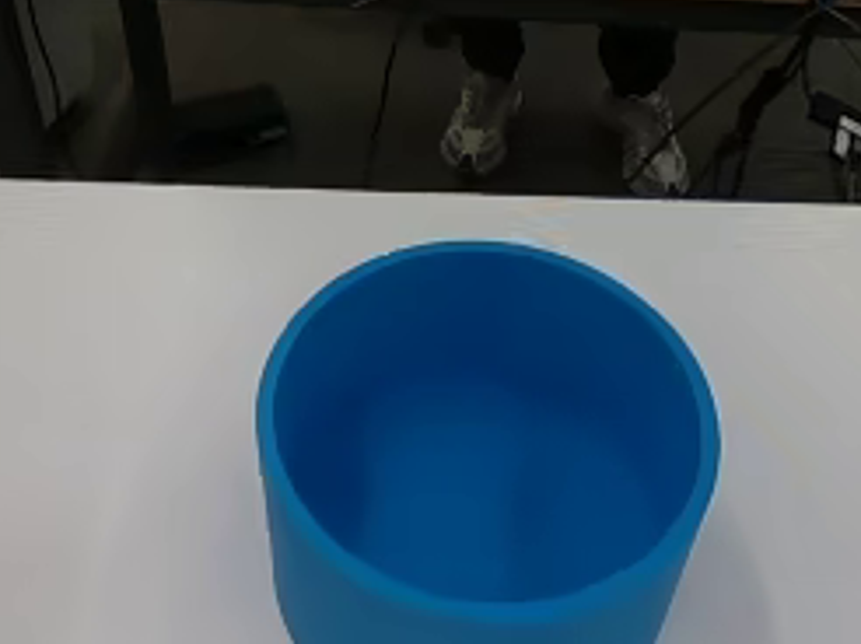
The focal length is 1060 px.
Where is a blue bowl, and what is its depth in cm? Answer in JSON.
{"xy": [491, 425], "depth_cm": 49.3}
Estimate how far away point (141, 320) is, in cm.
54.6
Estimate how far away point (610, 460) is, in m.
0.466
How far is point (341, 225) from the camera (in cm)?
60.0
